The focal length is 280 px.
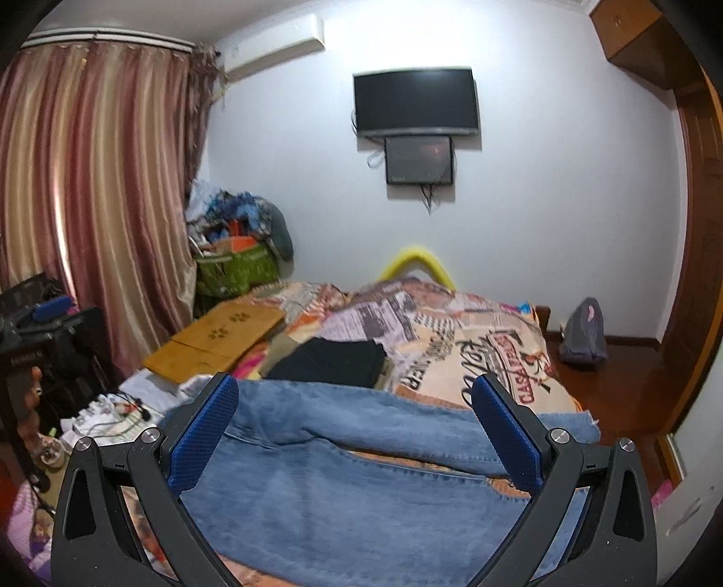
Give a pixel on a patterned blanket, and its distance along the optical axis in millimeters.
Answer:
(475, 352), 600 millimeters

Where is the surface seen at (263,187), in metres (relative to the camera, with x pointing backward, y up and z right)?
(-1.854, 0.828, -0.659)

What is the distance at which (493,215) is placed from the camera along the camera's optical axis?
56.23 inches

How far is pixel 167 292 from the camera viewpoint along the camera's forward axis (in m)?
1.534

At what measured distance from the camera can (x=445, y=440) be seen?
13.59 inches

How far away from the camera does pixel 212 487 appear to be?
0.926 ft

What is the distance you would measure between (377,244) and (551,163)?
1227mm

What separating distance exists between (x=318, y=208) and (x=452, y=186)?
2.862ft

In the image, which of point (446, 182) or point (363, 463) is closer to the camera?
point (363, 463)

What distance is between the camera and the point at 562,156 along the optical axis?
1121mm

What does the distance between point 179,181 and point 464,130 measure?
6.302 feet

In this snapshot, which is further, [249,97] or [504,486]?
[249,97]

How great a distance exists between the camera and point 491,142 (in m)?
1.263

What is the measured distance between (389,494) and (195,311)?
80.54 inches

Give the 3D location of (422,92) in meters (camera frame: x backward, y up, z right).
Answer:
(-1.230, 1.180, 0.395)

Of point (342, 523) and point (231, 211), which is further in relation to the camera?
point (231, 211)

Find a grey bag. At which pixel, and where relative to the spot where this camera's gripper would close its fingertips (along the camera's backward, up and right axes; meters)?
[585, 334], offset (-1.070, -0.166, 1.356)

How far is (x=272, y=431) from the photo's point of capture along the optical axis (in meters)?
0.400

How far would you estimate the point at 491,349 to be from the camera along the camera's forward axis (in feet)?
1.986
